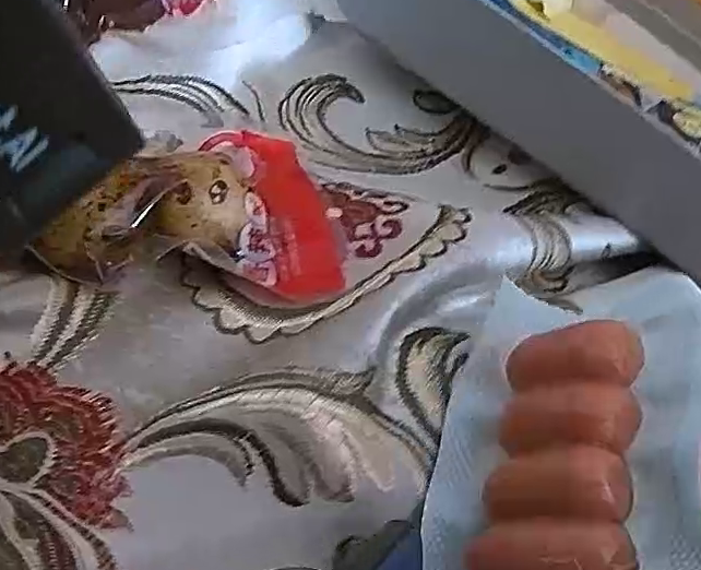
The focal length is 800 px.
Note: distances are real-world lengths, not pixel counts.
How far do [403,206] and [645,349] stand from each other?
86 mm

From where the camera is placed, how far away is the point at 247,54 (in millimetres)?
280

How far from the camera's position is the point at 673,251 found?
252 mm

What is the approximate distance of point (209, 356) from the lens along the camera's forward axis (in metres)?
0.178

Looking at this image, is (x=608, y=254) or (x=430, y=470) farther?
(x=608, y=254)

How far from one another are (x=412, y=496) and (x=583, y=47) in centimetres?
32.8

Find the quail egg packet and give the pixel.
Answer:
[222, 225]

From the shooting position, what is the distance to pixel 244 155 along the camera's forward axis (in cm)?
20.6

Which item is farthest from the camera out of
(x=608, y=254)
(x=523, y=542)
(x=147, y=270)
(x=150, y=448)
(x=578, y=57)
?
(x=578, y=57)

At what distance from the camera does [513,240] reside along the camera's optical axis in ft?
0.716

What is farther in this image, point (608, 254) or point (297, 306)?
point (608, 254)

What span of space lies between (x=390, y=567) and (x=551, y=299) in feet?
0.426

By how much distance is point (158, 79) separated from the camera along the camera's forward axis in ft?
0.841

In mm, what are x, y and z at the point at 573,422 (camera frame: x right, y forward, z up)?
(39, 138, -24)

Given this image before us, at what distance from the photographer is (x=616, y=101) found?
0.798 ft

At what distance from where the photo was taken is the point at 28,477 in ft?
0.466

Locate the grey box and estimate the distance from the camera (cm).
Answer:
(658, 203), 24.9 cm

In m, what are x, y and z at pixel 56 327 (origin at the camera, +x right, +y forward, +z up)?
(-0.063, 0.166, -0.008)

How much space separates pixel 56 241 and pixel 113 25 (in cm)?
5.9
